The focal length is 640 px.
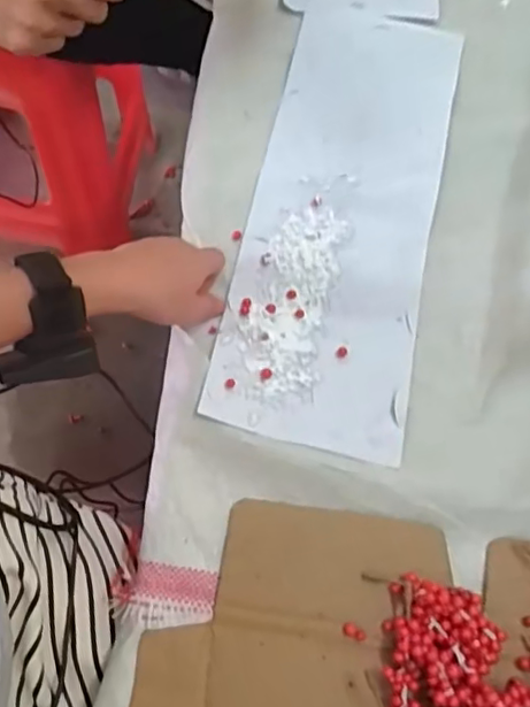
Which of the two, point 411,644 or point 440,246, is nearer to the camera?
point 411,644

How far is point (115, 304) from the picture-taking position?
41.6cm

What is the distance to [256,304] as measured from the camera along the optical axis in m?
0.508

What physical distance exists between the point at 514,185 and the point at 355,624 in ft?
1.253

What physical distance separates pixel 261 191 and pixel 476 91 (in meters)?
0.215

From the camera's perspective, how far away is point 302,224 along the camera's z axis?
1.784 ft

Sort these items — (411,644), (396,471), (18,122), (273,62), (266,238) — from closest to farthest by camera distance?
(411,644) → (396,471) → (266,238) → (273,62) → (18,122)

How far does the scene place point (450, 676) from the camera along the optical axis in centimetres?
40.2

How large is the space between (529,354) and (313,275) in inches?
6.67

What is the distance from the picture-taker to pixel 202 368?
1.555 ft

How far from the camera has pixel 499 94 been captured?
0.616 metres

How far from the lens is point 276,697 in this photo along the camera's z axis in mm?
403

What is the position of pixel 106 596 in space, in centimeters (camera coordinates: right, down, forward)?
(-11.5, 17.4, 44.2)

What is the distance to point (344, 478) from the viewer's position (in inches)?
17.95

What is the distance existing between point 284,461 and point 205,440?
5.7cm

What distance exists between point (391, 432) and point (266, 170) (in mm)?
242

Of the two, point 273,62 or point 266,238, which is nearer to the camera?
point 266,238

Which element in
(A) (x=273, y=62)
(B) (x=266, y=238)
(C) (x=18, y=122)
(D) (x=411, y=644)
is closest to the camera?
(D) (x=411, y=644)

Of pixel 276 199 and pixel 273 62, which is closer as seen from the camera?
pixel 276 199

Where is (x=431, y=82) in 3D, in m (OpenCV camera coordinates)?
(0.138, -0.236, 0.608)

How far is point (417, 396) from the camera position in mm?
491

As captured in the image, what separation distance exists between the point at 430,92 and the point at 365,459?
339mm

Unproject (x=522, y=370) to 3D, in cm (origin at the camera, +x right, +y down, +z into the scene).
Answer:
(18.4, 1.4, 51.8)
